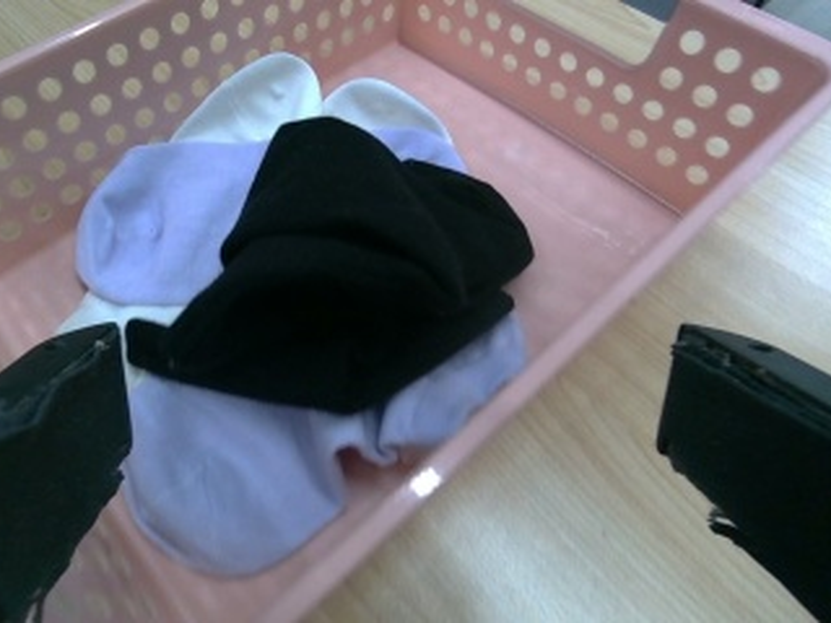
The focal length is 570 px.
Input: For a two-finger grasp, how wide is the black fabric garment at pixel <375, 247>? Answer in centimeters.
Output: Just about 8.1 centimeters.
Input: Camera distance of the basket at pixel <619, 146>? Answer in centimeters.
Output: Roughly 26.2 centimeters from the viewpoint.
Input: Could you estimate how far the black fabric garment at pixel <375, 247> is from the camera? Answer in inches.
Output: Its depth is about 6.7 inches.
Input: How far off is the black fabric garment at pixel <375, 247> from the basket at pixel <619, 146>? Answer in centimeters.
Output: 16.2 centimeters
